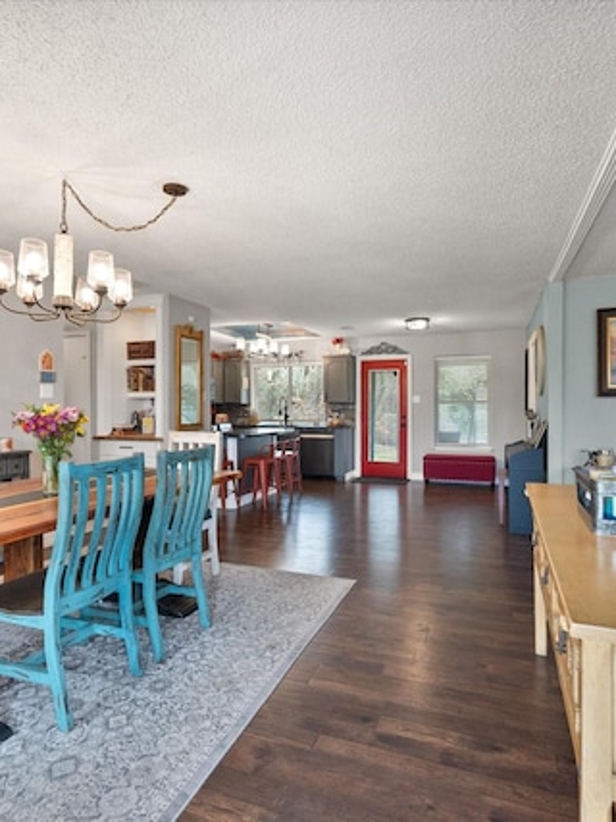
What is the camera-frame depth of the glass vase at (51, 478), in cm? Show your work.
Edges: (51, 455), (49, 495)
True size across the view ≈ 20.3 cm
Size in the image = √((51 - 49)² + (495 - 455)²) = 40 px
Focal length ≈ 510 px
Distance = focal length × true size / size in the image = 510 × 20.3 / 40 = 258.8 cm
